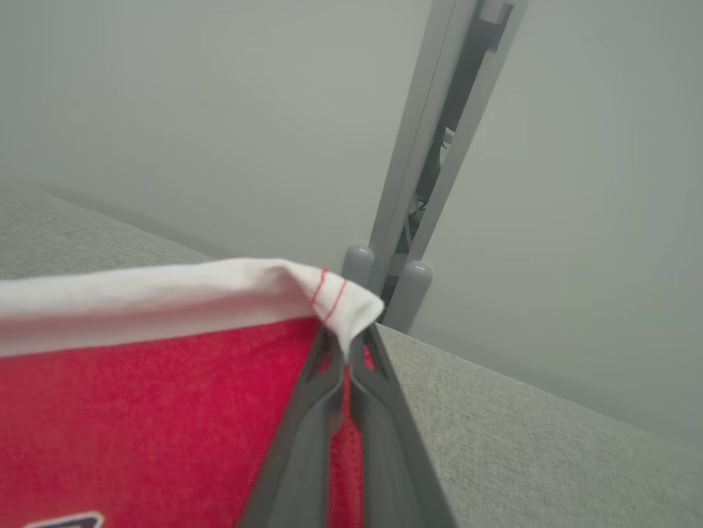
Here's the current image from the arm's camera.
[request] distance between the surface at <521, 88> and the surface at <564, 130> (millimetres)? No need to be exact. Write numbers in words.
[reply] Fifty-five millimetres.
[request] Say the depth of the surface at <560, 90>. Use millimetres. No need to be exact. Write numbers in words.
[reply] Three hundred twelve millimetres.
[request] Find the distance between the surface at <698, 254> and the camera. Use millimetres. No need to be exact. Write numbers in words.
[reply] Three hundred thirty millimetres.
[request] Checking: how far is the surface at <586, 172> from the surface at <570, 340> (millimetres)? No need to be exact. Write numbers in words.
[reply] One hundred ninety millimetres.
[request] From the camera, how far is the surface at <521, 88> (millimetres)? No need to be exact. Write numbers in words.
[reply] Three hundred eight millimetres.
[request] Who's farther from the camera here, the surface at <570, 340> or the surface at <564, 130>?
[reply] The surface at <570, 340>.
